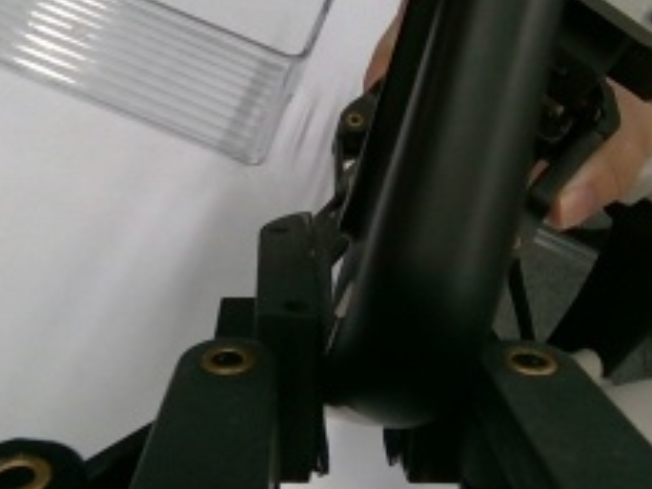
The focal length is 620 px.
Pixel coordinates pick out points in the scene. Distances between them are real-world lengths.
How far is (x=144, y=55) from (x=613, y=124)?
26.2cm

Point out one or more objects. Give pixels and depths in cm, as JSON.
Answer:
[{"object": "tray", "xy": [81, 24], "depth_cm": 35.8}]

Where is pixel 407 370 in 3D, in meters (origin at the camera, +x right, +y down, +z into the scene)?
(0.010, 0.016, 0.076)

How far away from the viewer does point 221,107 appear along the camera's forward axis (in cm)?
35.5

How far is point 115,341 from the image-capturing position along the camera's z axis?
251mm

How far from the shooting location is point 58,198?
0.28 meters

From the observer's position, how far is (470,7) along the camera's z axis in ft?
0.24

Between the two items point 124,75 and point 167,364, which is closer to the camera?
point 167,364

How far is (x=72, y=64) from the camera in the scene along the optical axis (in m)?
0.34

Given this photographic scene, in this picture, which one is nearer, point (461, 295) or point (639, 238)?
point (461, 295)

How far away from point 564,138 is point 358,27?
0.29m

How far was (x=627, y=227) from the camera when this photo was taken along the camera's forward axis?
441 mm

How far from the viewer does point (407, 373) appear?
0.250ft

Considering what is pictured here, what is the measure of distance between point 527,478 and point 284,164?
295 mm

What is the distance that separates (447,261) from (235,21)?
0.37 meters

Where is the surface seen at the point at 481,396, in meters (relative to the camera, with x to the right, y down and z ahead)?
(0.019, 0.019, 0.077)

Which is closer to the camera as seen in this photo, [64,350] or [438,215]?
[438,215]

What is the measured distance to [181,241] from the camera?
0.29m
